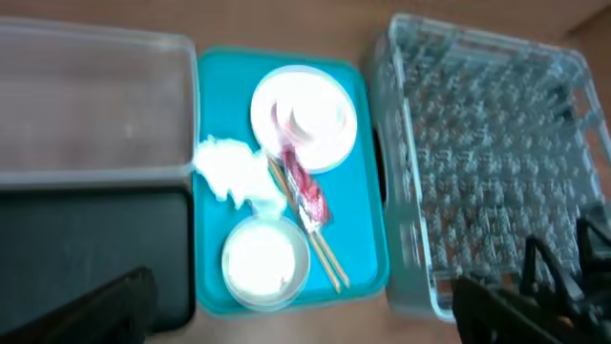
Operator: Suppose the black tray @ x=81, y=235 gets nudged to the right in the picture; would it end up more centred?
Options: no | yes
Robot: yes
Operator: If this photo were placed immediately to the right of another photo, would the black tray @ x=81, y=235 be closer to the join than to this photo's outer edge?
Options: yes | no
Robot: yes
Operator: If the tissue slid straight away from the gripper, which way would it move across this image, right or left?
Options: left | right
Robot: left
